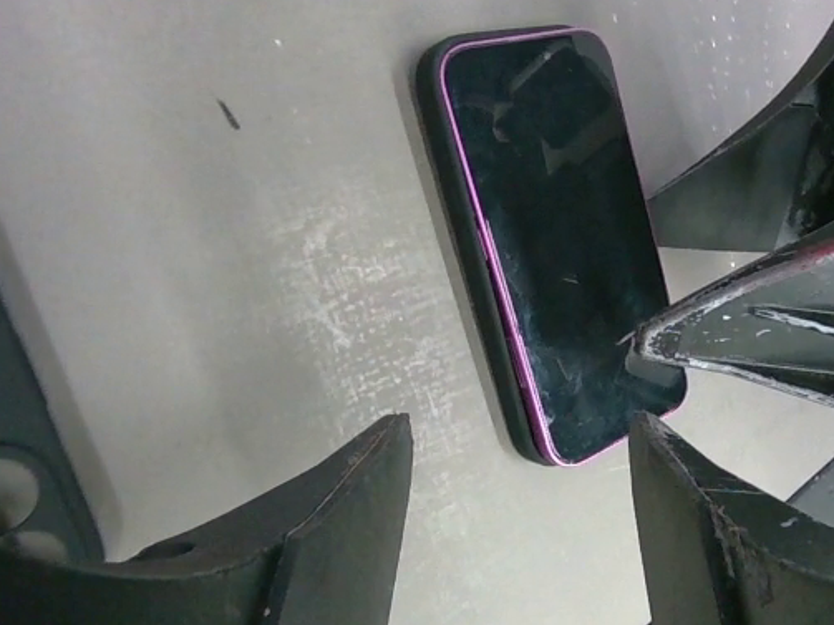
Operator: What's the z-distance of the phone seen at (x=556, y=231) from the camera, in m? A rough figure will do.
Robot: 0.23 m
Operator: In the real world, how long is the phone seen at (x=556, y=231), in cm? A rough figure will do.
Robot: 15 cm
